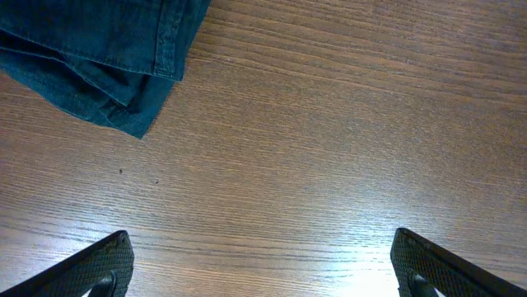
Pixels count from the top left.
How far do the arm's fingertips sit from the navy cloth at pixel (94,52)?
about 152 mm
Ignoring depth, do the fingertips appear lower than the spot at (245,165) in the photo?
yes
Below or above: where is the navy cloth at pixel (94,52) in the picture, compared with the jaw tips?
above
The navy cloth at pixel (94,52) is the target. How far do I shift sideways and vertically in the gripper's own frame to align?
left: 102 mm and up: 54 mm
